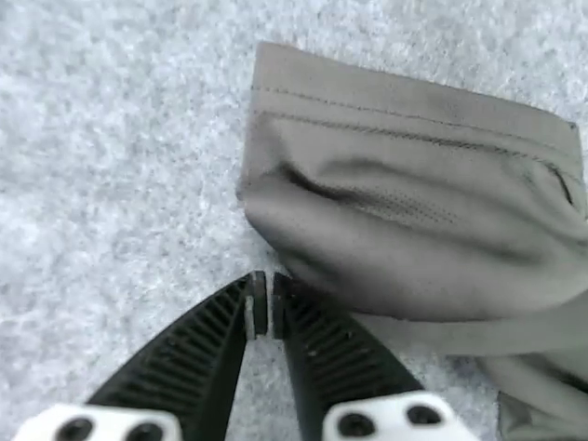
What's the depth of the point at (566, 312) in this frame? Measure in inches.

5.4 inches.

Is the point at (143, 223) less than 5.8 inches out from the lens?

Yes.

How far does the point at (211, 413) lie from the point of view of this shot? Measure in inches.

3.4 inches.

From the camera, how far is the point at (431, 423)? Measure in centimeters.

7.6 centimeters.

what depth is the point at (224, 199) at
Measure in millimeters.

117 millimeters.

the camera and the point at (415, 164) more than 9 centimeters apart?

Yes.

